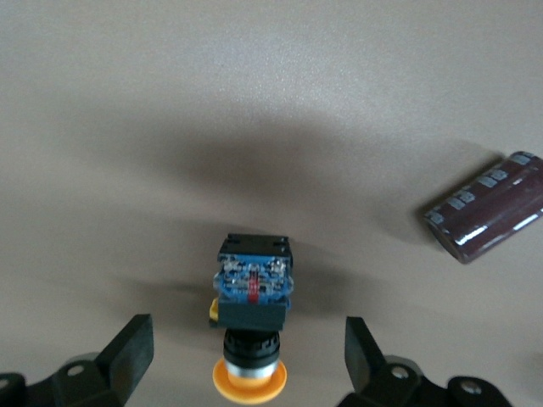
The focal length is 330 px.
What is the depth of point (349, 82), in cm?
15.4
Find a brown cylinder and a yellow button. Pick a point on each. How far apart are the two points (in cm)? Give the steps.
Brown cylinder: pixel (488, 209), depth ~ 14.2 cm
Yellow button: pixel (251, 326), depth ~ 15.4 cm
Gap in the image plane ~ 11.8 cm
Depth gap = 15.4 - 14.2 = 1.2 cm
Straight-line distance = sqrt(gap in the image plane**2 + depth gap**2) = sqrt(11.8**2 + 1.2**2) = 11.9 cm
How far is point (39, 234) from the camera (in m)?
0.177
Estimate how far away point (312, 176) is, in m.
0.166
